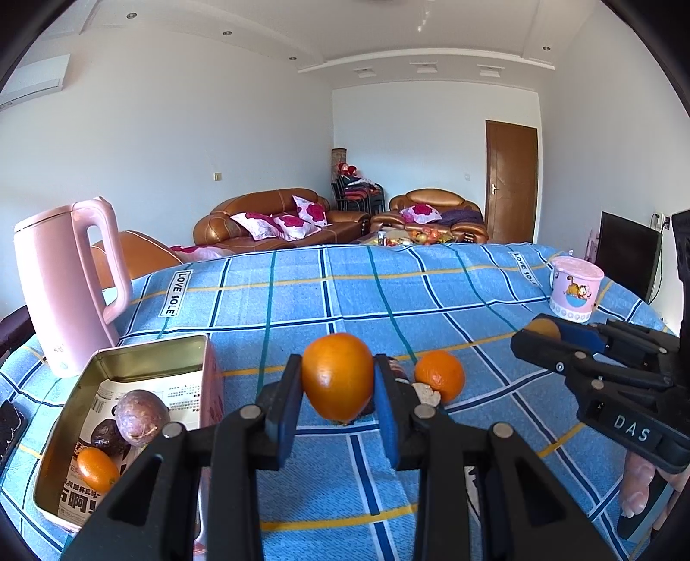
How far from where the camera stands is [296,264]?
399mm

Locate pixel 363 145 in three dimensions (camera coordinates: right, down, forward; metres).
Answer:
(0.432, -2.518, 3.925)

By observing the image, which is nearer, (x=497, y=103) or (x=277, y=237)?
(x=277, y=237)

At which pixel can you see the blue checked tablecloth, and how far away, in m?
[302,302], 0.348 m

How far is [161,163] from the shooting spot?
1.737m

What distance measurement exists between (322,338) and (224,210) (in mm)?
2586

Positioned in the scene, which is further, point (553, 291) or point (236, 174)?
point (236, 174)

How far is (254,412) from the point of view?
0.077m

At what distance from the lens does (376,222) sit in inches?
130.87

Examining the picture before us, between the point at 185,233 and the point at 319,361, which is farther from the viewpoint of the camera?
the point at 185,233

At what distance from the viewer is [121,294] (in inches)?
10.28

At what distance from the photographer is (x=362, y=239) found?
2.902 metres

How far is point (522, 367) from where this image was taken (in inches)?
8.76

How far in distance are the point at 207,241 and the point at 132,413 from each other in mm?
2307

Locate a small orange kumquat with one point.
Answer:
[98, 468]

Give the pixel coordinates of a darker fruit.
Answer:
[106, 437]

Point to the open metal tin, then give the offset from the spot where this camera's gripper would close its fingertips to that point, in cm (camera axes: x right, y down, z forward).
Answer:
(142, 358), offset (-20.4, 3.2, 8.5)

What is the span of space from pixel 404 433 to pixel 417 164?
4.363 metres

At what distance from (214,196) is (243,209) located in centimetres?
36.9

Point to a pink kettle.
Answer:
(69, 285)

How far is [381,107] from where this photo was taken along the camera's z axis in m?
3.530

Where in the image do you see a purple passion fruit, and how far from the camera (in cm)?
(141, 415), 13.6 cm

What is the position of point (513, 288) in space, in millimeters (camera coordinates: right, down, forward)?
(302, -12, 379)
